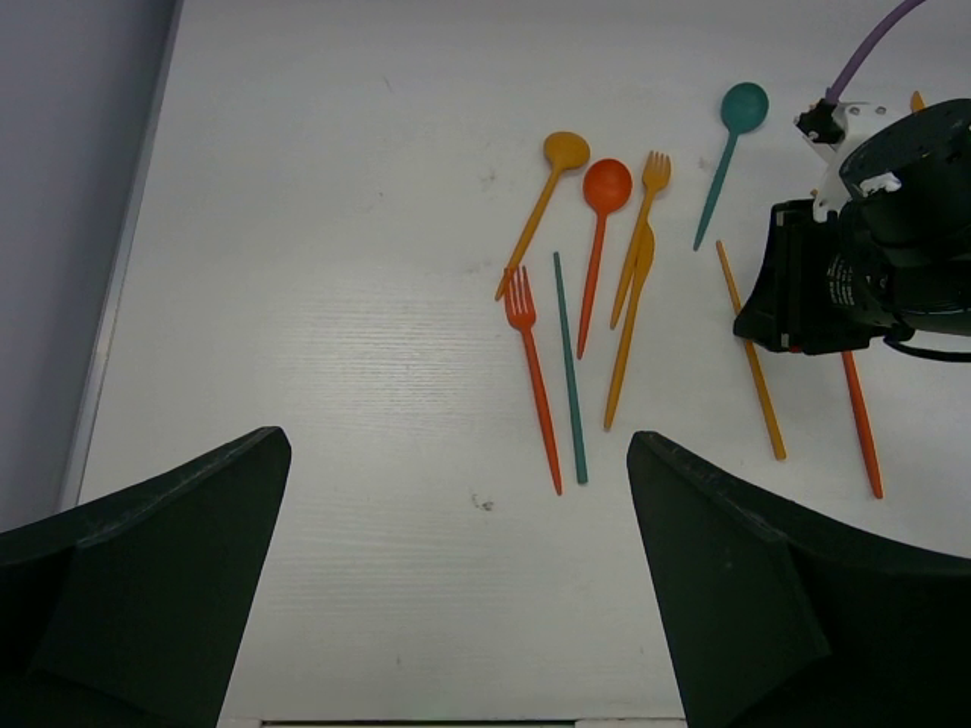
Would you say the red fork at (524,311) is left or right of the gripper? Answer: Right.
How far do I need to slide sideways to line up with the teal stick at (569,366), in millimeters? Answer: Right by 74 millimeters.
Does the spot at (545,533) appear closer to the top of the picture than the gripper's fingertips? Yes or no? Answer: No.
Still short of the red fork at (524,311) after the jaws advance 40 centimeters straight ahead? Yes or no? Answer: No.
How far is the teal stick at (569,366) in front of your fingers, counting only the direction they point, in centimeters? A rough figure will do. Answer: 21 centimeters.
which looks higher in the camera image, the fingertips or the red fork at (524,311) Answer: The red fork at (524,311).
